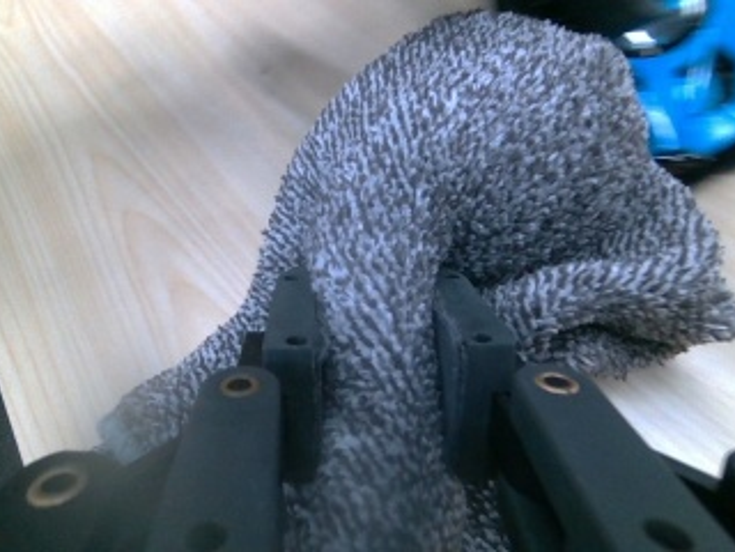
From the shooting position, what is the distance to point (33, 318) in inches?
6.91

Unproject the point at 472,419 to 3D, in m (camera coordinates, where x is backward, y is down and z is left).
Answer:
(-0.074, 0.021, -0.015)

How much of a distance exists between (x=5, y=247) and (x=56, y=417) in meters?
0.084

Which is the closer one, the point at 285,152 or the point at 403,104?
the point at 403,104

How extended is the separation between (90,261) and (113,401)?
0.058m

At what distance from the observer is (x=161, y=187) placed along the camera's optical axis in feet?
0.623

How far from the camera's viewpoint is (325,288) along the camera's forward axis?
0.280 ft

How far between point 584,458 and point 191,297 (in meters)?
0.139

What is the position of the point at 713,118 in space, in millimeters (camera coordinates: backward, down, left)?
(-136, -41, -89)

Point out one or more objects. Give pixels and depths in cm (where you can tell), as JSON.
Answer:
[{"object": "grey terry cloth", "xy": [513, 196]}, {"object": "car", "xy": [710, 79], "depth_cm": 13.8}]

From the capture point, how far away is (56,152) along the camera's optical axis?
8.34 inches

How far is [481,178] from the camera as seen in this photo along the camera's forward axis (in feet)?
0.279

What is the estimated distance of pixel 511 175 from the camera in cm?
8.5

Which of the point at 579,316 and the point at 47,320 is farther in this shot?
the point at 47,320

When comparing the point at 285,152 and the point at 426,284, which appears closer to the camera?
the point at 426,284

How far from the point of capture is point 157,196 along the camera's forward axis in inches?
7.40

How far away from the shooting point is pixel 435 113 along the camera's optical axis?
0.088 m

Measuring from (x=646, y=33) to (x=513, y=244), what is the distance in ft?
0.320
